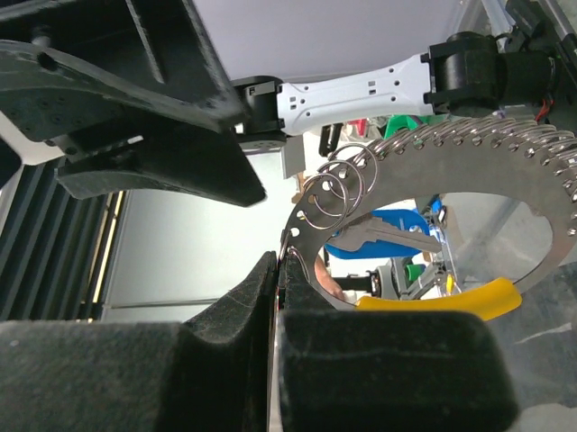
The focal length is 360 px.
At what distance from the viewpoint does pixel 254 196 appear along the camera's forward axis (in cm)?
19.0

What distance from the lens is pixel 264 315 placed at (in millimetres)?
80

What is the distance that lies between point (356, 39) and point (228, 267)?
2.376 m

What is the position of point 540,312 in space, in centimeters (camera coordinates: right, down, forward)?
(33.6, 13.6, 48.0)

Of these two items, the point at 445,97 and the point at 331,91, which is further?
the point at 331,91

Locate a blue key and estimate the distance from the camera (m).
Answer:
[379, 243], 0.171 m

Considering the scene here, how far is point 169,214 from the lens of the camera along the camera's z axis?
3201 millimetres

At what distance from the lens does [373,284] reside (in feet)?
3.625

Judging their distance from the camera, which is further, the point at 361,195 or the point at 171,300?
the point at 171,300

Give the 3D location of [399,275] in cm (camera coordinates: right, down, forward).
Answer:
(31.1, 18.6, 105.3)

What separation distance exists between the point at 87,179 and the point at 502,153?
0.689ft

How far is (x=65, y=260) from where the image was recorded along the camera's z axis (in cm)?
256.5

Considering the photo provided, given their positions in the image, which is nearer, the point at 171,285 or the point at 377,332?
the point at 377,332

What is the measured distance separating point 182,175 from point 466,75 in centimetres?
33.5

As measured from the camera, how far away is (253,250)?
2914mm

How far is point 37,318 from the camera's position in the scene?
2276mm

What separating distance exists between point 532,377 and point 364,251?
512 mm

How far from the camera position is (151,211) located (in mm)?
3251
